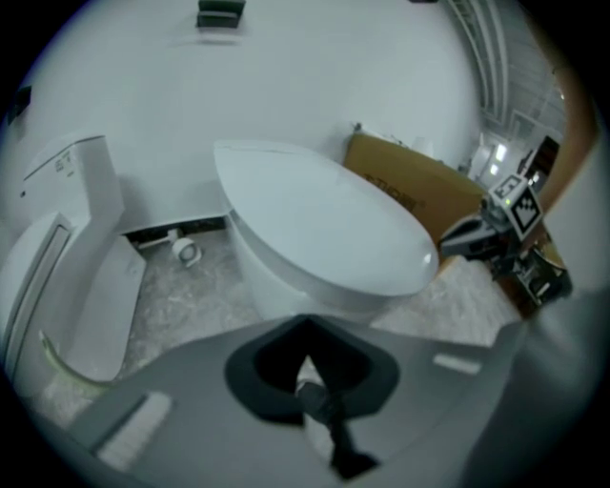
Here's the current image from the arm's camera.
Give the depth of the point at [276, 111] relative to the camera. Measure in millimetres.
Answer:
about 515 mm
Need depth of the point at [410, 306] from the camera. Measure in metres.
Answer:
about 0.672 m
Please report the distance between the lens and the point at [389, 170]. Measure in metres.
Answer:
about 0.595 m
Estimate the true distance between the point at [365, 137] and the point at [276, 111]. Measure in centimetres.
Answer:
about 48.6 cm
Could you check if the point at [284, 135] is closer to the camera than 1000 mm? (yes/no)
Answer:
yes
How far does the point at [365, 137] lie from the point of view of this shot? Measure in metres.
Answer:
about 0.658 m
